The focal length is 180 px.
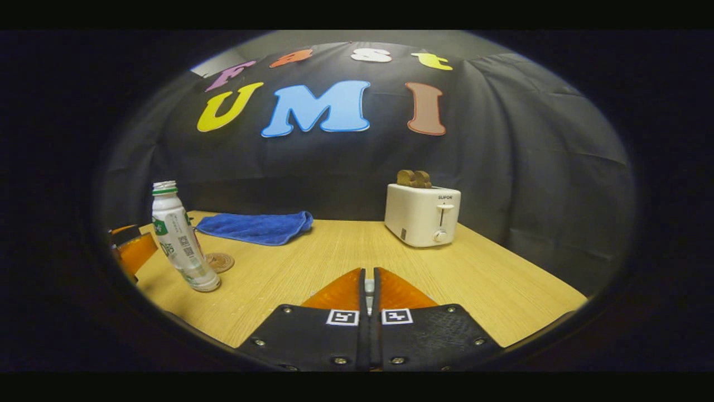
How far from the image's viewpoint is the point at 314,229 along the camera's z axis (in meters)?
0.495

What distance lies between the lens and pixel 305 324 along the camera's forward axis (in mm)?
58

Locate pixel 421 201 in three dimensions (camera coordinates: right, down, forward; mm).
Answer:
(130, -10, 341)

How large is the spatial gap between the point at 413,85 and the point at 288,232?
0.714m

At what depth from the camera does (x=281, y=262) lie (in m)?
0.298

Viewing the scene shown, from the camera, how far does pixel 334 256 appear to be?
33.7 cm

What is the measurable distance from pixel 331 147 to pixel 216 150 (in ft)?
1.577

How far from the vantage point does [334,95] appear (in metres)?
0.497

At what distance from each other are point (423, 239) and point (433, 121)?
1.569 feet

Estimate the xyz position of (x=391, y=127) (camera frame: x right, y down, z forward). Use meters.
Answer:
(0.110, -0.294, 0.522)

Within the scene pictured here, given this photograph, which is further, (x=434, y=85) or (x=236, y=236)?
(x=434, y=85)

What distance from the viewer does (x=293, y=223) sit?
44.3 cm

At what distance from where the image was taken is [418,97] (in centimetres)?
50.9

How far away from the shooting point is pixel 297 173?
54.3 centimetres

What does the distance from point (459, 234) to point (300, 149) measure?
1.868ft

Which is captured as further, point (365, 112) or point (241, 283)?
point (365, 112)

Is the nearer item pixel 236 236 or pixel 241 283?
pixel 241 283

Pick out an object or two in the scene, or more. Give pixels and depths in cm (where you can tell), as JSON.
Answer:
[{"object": "coaster", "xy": [219, 261], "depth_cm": 25.0}, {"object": "bottle", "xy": [181, 245]}, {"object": "white toaster", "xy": [424, 221], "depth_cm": 34.9}, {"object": "wooden table", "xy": [502, 268]}, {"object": "blue cloth", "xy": [254, 226], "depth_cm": 40.7}]
